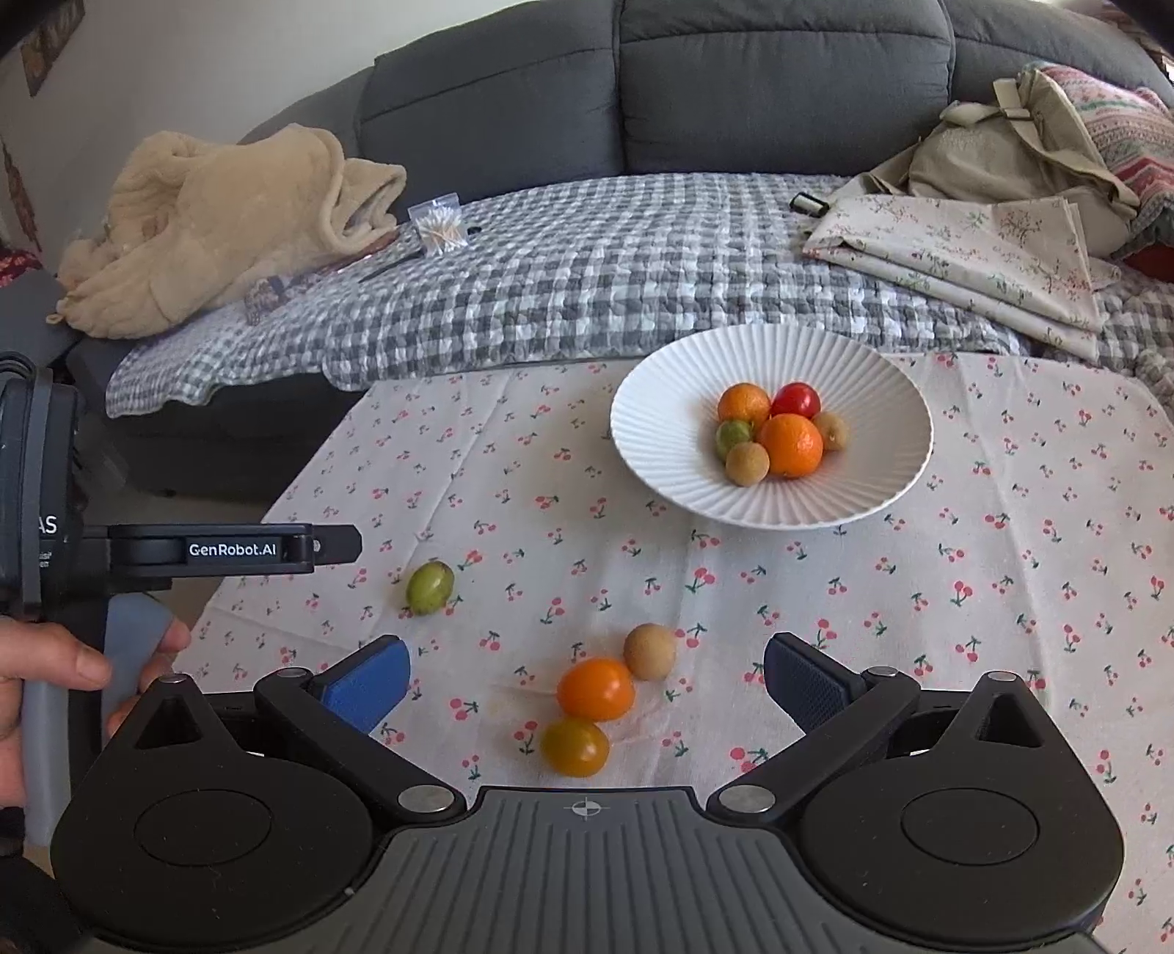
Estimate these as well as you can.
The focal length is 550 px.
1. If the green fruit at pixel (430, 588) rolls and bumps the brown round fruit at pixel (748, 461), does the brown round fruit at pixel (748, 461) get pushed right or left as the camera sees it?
Right
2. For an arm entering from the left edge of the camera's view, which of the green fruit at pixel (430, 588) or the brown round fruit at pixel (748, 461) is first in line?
The green fruit
